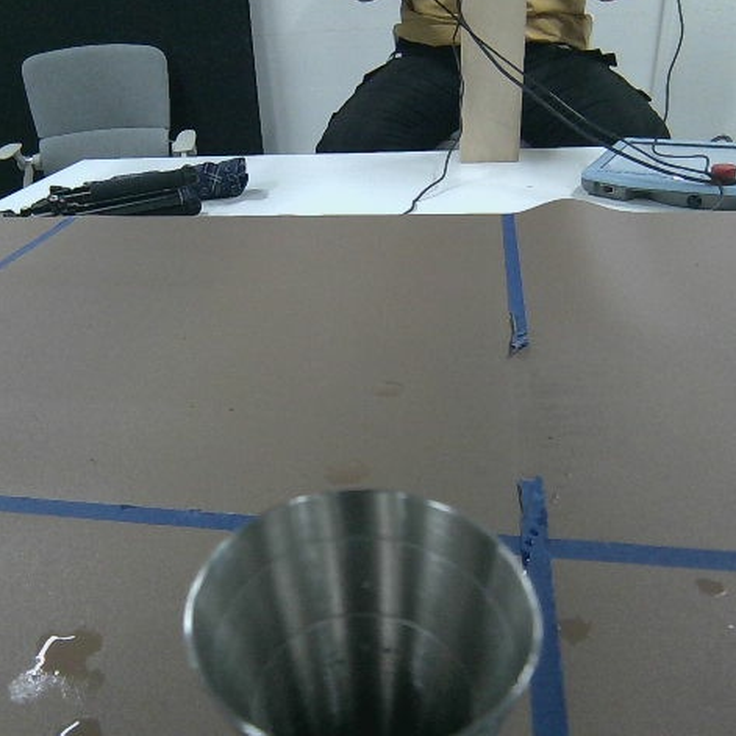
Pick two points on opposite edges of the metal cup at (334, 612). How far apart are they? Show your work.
True span ~ 5.2 cm
Edge pixels: (183, 612), (539, 612)
Span in the image = 539 - 183 = 356 px
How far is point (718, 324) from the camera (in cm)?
41.4
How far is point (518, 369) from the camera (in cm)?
38.6
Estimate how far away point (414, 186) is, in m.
1.08
